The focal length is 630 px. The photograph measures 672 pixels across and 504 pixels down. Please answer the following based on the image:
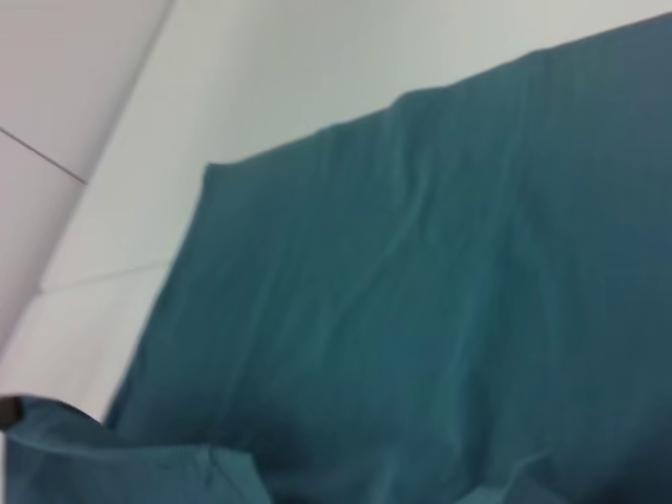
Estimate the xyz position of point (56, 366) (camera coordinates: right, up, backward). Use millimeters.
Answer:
(-304, -119, -682)

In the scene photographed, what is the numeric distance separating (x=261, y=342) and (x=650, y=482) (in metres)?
0.28

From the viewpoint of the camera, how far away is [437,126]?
18.43 inches

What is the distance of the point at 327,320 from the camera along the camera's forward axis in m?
0.43

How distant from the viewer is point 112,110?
1.01 m

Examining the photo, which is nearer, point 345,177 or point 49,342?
point 345,177

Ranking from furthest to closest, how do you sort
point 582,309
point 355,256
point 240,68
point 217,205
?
point 240,68 > point 217,205 > point 355,256 > point 582,309

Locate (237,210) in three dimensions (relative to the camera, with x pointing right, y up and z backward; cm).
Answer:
(-9.6, 4.1, -58.3)

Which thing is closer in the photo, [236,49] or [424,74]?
[424,74]

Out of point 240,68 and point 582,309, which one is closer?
point 582,309

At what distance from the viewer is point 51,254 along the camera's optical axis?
2.844 feet

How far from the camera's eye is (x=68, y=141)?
3.171ft

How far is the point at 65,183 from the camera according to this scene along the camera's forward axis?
3.148 feet

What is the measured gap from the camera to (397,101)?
1.699ft

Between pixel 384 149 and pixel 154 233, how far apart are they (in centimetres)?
31.5

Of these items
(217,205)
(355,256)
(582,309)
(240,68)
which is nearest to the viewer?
(582,309)

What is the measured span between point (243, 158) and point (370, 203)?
22.5 centimetres

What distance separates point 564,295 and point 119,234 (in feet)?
1.86

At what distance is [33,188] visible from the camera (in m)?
0.92

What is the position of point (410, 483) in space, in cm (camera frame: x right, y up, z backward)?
(3.4, -11.4, -31.9)

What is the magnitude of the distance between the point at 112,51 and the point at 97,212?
0.34 meters

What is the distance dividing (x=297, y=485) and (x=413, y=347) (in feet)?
0.34

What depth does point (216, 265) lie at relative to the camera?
558mm
